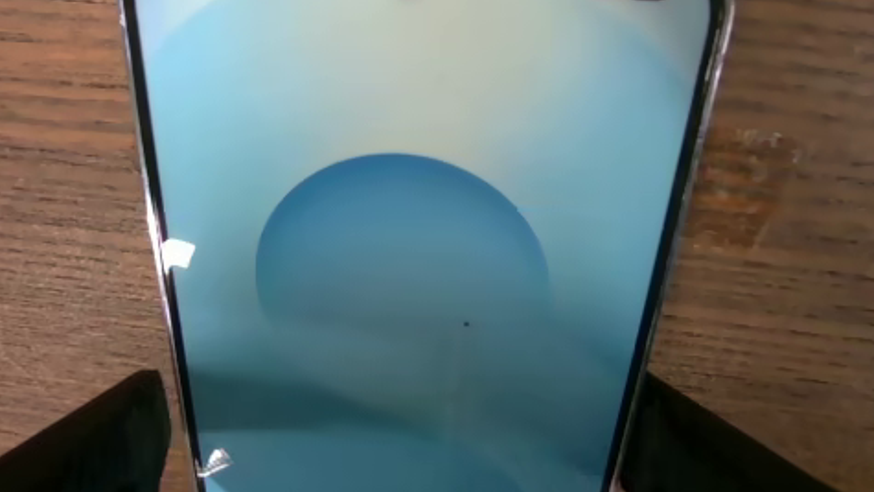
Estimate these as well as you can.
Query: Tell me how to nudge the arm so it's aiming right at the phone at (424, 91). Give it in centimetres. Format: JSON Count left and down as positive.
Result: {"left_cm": -0.4, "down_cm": -5.2}
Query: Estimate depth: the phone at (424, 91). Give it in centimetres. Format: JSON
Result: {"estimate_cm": 7.1}
